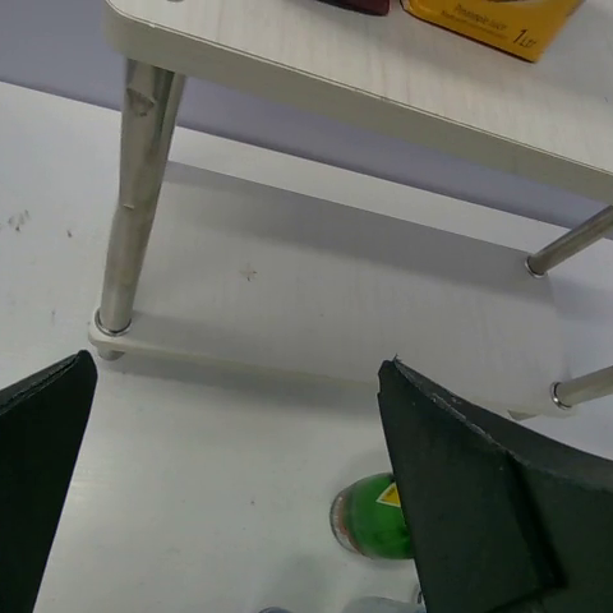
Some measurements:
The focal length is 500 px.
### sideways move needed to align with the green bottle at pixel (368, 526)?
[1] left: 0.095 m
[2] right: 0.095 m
2

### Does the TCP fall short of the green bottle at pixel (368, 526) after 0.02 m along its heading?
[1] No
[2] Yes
2

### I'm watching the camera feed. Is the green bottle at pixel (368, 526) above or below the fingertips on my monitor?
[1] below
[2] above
1

